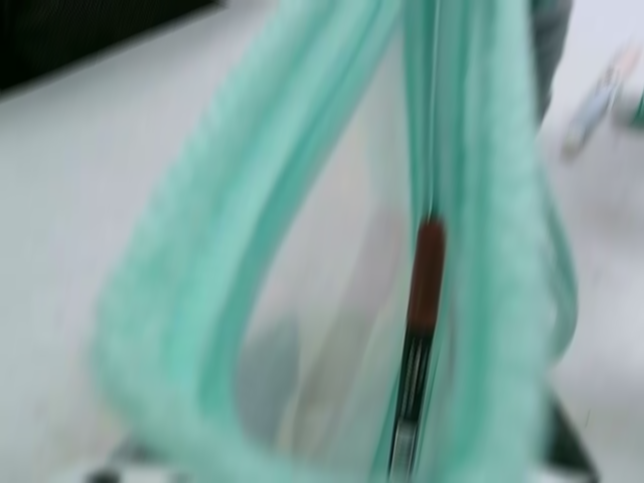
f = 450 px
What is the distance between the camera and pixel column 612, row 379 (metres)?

Roughly 0.217 m.

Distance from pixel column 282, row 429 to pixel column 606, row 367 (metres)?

Roughly 0.158 m.

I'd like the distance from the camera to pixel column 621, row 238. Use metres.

Roughly 0.262 m.

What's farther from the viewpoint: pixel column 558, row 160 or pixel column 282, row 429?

Pixel column 558, row 160.

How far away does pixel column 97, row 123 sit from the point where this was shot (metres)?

Roughly 0.399 m.

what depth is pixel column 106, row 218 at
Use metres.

Roughly 0.336 m.

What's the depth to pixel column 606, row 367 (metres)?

Roughly 0.220 m.

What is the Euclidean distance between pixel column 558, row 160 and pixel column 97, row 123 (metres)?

Roughly 0.369 m.

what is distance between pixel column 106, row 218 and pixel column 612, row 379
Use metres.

Roughly 0.331 m.

